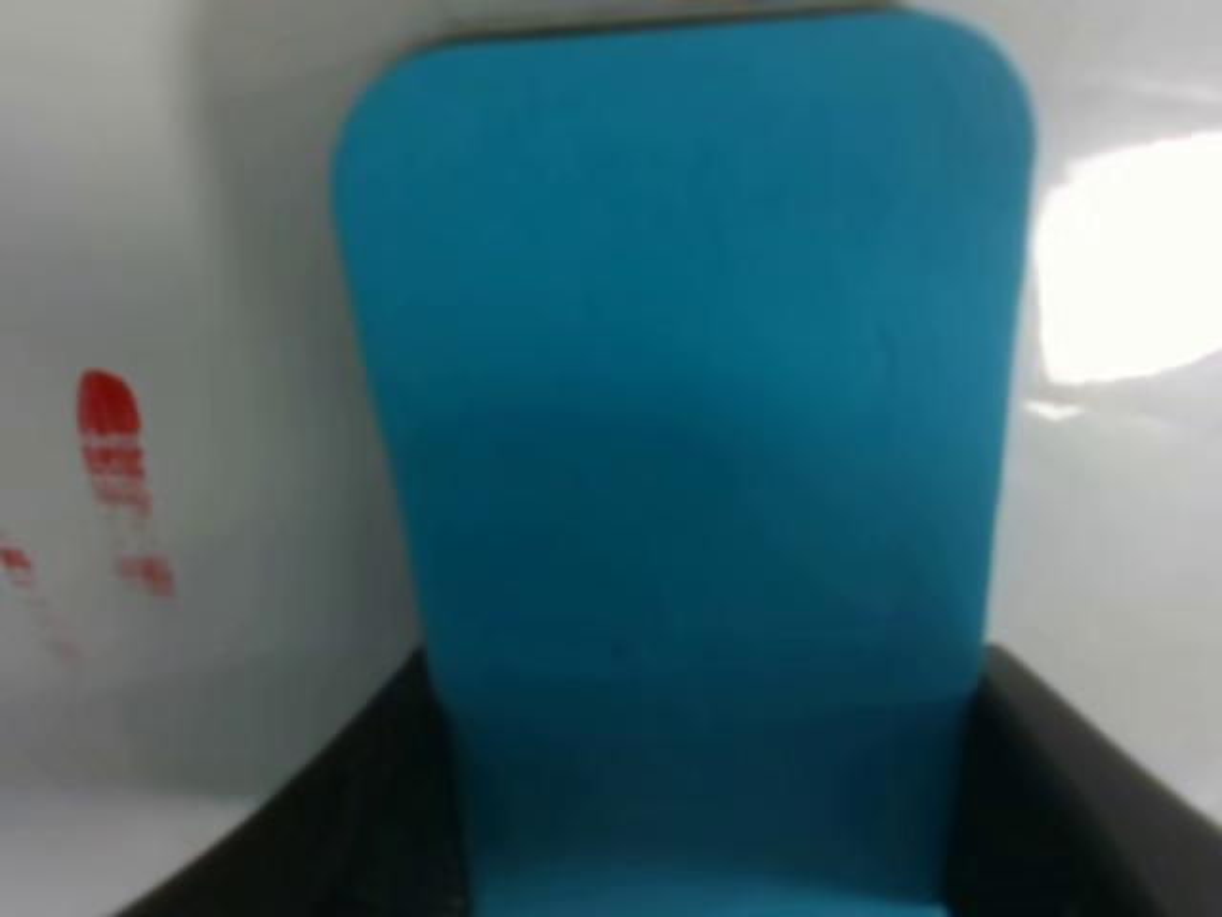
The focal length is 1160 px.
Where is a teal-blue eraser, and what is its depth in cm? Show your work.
Pixel: (688, 421)
Opposite edges: (392, 464), (1001, 464)
Span in pixels = 1001 - 392 = 609 px
Actual span ≈ 4.9 cm
Depth = focal length * actual span / span in pixels = 1160 * 4.9 / 609 = 9.3 cm
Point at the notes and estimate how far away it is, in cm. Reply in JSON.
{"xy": [113, 480], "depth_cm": 11.1}
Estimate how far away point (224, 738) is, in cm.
12.2
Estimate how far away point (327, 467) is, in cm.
11.3
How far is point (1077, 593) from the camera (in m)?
0.12
